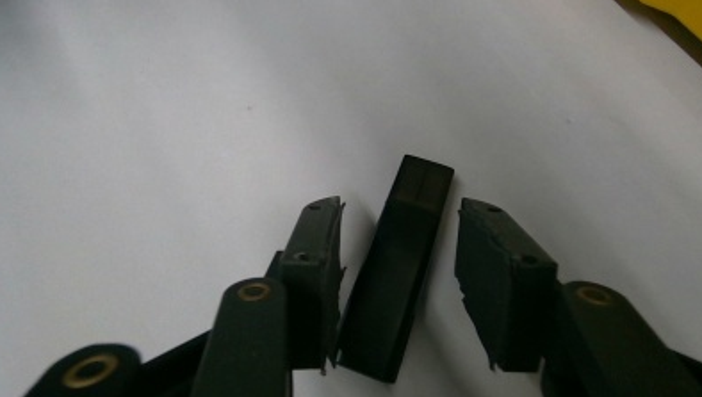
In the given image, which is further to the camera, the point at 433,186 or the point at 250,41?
the point at 250,41

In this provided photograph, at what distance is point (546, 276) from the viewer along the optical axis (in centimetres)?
6.6

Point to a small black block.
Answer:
(399, 260)

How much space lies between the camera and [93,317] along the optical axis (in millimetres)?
114

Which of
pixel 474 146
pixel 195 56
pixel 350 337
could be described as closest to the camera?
pixel 350 337

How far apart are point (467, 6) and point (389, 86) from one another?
4.5 centimetres

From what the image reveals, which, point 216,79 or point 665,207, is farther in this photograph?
point 216,79

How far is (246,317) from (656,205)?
12.1 cm

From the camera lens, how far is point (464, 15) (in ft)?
0.461

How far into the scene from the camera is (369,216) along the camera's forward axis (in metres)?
0.118

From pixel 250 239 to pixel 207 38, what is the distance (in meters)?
0.081

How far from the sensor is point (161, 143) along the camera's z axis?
0.132 meters

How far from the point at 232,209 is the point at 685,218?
5.36 inches

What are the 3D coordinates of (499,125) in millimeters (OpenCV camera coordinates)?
(49, -24, 125)

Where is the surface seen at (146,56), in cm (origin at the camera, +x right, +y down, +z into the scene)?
(-7.5, -5.3, 14.5)

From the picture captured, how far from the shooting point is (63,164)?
0.132 meters

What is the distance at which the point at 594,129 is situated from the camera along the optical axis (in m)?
0.122

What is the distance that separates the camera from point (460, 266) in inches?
4.17
